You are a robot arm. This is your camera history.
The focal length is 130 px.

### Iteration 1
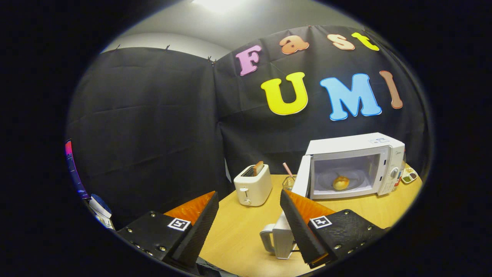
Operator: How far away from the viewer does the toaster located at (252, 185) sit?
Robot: ~46.0 centimetres

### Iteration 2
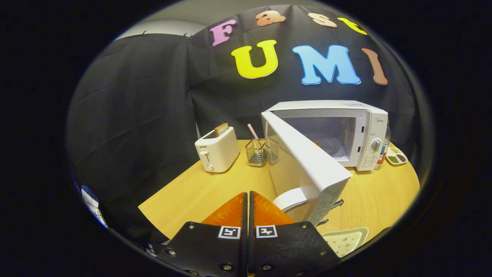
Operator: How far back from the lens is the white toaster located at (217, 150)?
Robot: ~46.4 centimetres
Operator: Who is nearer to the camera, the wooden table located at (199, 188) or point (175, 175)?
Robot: the wooden table located at (199, 188)
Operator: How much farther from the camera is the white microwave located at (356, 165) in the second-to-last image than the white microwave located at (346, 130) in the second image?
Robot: 9.7 centimetres
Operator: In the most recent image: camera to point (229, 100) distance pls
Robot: ~78.9 centimetres
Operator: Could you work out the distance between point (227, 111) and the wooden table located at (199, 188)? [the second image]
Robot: ~60.5 centimetres
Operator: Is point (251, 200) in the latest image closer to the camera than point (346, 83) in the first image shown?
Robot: yes
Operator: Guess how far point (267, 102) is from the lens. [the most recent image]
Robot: ~71.1 centimetres
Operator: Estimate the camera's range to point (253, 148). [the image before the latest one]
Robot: ~91.6 centimetres
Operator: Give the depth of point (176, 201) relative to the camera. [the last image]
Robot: ~36.0 centimetres
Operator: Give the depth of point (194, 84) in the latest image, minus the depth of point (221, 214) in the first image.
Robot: 35.0 centimetres
